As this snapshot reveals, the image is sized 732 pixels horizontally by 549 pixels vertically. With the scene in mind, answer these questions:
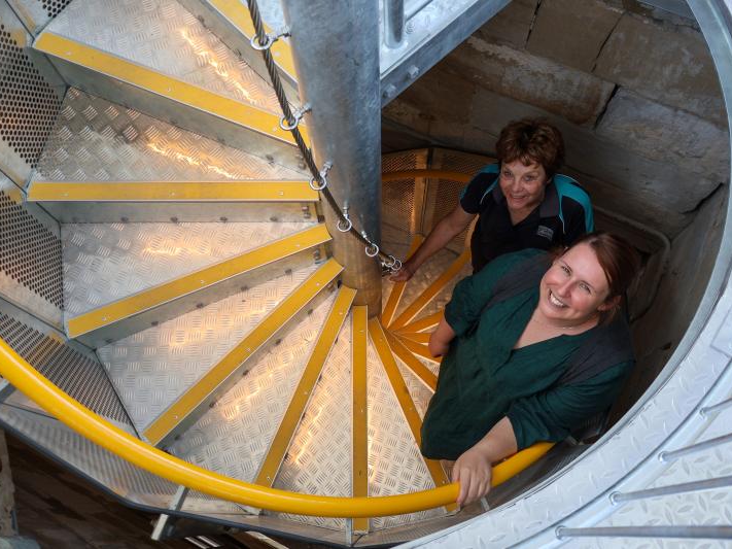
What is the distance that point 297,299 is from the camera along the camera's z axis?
338 centimetres

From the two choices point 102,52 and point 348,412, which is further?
point 348,412

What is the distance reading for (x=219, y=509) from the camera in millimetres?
2894

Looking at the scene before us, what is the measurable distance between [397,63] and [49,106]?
202cm

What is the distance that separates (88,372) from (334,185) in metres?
1.62

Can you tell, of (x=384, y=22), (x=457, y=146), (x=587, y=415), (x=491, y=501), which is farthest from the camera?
(x=457, y=146)

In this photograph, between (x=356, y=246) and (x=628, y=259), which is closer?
(x=628, y=259)

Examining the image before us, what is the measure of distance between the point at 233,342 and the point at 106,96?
4.72 ft

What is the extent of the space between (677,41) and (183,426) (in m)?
3.10

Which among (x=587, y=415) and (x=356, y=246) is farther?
(x=356, y=246)

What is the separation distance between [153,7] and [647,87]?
2619 mm

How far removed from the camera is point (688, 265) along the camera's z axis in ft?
12.4

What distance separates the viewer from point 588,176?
167 inches

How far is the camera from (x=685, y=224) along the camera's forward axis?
4.10 metres

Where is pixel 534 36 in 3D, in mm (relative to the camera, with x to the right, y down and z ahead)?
(914, -1289, 3386)

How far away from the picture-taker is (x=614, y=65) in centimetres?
329

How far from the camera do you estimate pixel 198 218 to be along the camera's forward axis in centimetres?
332

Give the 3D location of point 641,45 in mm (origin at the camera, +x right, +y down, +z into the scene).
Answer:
(1375, -1140, 3131)

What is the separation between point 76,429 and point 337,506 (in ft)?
3.08

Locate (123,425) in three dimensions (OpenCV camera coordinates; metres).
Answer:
(-1.17, 0.73, 2.96)

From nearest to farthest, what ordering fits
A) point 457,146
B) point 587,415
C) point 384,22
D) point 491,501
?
point 384,22
point 587,415
point 491,501
point 457,146

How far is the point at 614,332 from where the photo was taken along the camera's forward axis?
2.41 m

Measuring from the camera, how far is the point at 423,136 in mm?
4756
